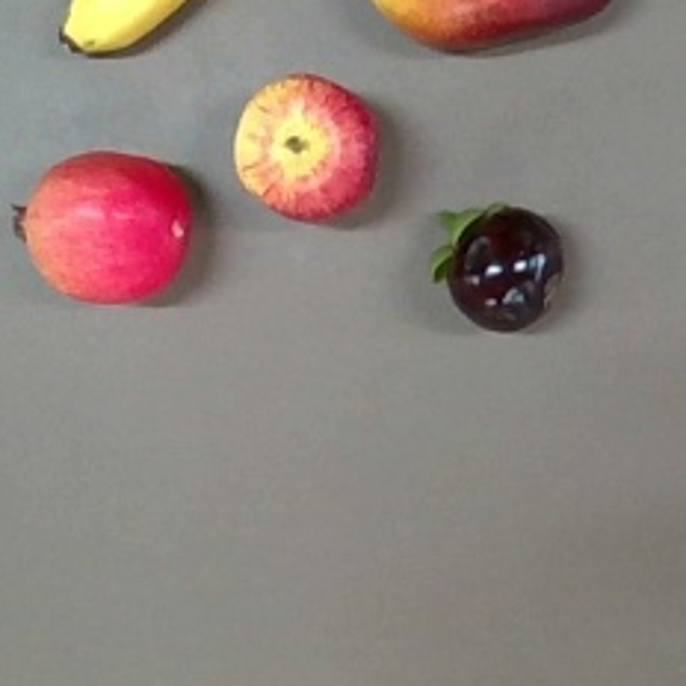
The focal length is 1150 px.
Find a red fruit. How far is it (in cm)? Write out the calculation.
Pixel: (104, 226)
Edges: (16, 227), (190, 227)
Size in the image = 190 - 16 = 174 px
True size ≈ 8.3 cm
Depth = focal length × true size / size in the image = 1150 × 8.3 / 174 = 54.9 cm
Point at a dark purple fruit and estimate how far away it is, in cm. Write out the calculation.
Pixel: (504, 261)
Edges: (433, 267), (563, 267)
Size in the image = 563 - 433 = 130 px
True size ≈ 6.6 cm
Depth = focal length × true size / size in the image = 1150 × 6.6 / 130 = 58.4 cm
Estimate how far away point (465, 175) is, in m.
0.60
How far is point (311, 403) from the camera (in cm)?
61.8
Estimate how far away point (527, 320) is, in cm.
56.5
